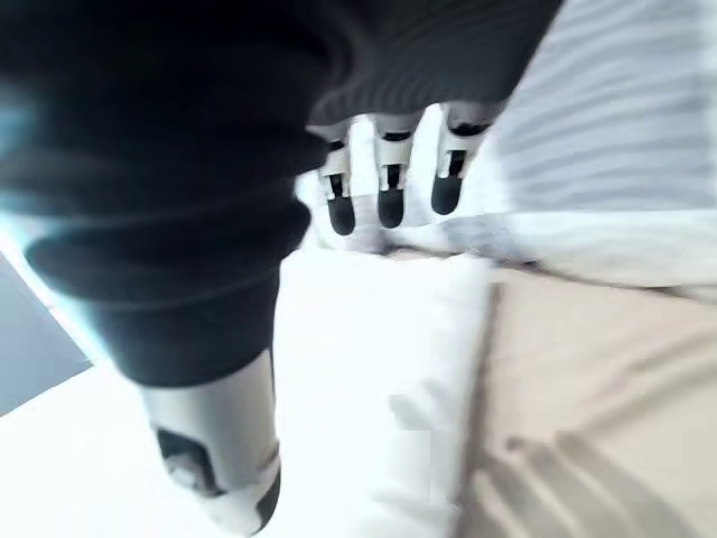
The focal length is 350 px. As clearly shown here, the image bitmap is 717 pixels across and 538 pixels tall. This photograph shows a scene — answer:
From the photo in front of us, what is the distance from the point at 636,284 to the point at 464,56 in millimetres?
383

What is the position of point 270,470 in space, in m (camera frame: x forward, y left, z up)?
(0.104, 0.021, -0.054)

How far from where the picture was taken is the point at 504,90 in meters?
0.091

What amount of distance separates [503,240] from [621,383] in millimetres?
260

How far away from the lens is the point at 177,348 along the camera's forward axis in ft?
0.232

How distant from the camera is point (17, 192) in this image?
0.161 ft

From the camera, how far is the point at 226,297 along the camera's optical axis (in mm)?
69

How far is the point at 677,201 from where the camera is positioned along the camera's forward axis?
298 mm

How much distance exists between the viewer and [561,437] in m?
0.244

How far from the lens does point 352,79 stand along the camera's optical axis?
69mm

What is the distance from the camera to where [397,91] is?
80 millimetres

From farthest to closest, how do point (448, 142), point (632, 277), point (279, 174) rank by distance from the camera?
1. point (632, 277)
2. point (448, 142)
3. point (279, 174)

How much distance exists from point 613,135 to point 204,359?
0.395m

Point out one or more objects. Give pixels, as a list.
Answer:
- bare beige sheet (594, 381)

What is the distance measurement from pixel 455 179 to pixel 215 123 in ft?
0.478

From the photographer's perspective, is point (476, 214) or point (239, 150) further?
point (476, 214)

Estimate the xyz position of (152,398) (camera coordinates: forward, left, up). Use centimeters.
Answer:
(7.8, 4.2, -2.5)

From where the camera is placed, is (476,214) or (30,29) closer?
(30,29)
